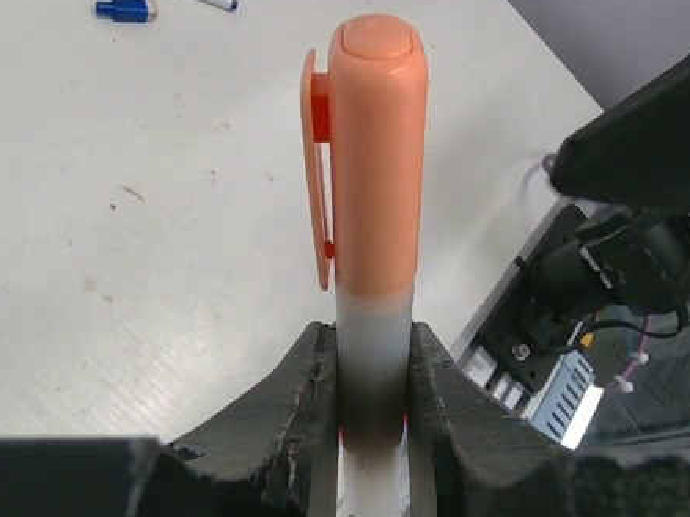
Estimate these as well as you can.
1. Tell me the distance between the camera and the orange cap located at (378, 146).
87 mm.
2. What's the straight distance from the blue cap located at (126, 10) over to the pale grey-white pen located at (374, 351)?
408 mm.
3. Is the point at (131, 153) more remote from the camera than the pale grey-white pen located at (374, 351)? (Y/N)
Y.
4. The point at (52, 271) and the point at (242, 3): how much farther off is the second one?
140 mm.
5. How far is the point at (511, 333) away from the orange cap located at (378, 146)?
438 mm.
6. need distance the point at (242, 3) to the point at (52, 271)
269 mm.
